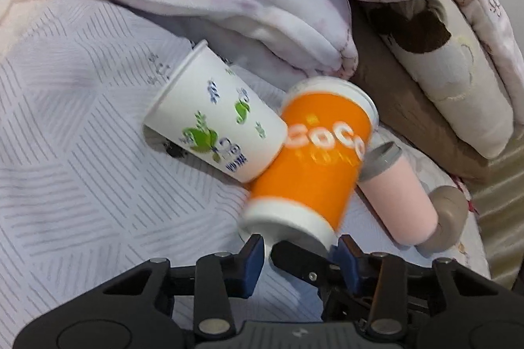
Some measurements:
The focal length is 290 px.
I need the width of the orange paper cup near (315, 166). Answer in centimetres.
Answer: 5.9 centimetres
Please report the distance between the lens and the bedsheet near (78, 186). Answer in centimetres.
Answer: 12.8 centimetres
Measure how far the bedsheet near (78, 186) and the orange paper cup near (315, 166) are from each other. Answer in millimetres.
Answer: 143 millimetres
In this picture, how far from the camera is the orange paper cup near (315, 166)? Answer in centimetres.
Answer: 18.4 centimetres
